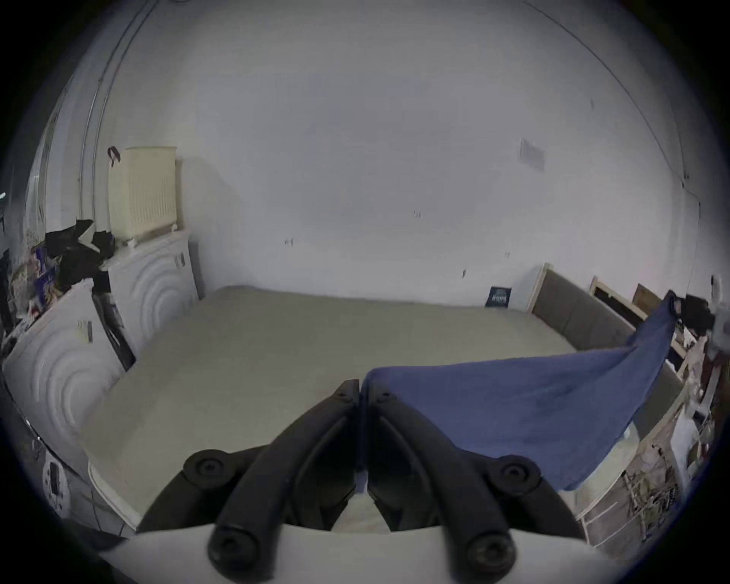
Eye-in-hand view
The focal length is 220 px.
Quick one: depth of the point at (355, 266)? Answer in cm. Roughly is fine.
112

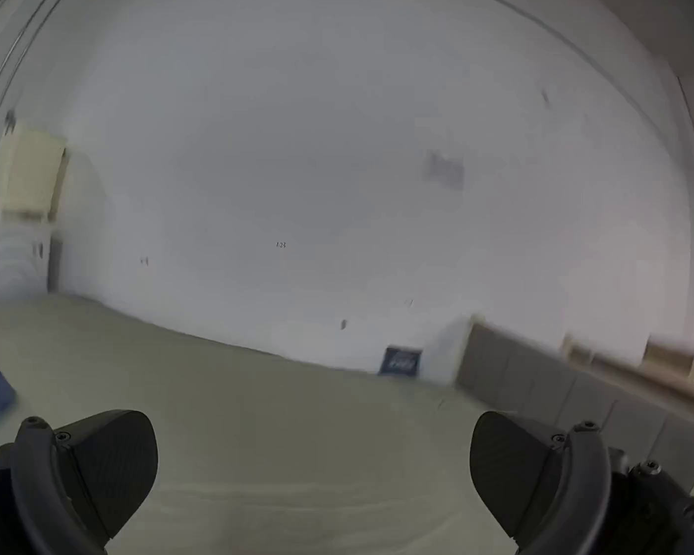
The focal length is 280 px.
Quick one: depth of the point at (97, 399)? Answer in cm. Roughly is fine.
42

